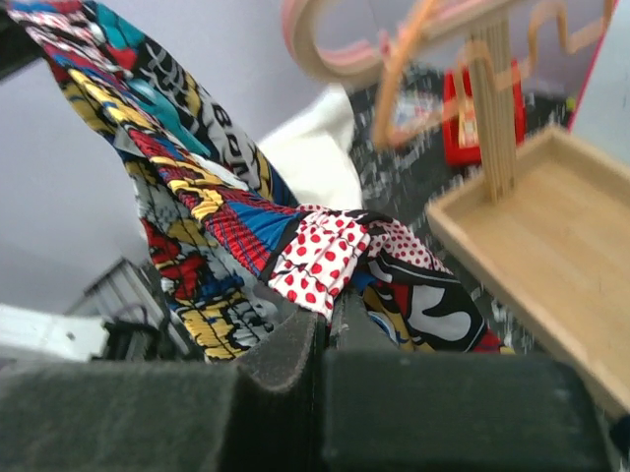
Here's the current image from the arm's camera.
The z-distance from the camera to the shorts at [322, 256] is 128 mm.
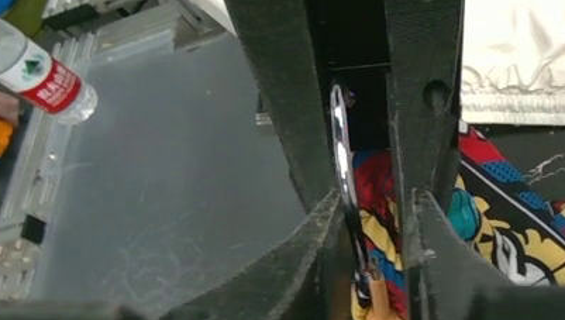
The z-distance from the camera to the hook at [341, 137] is 181 mm.
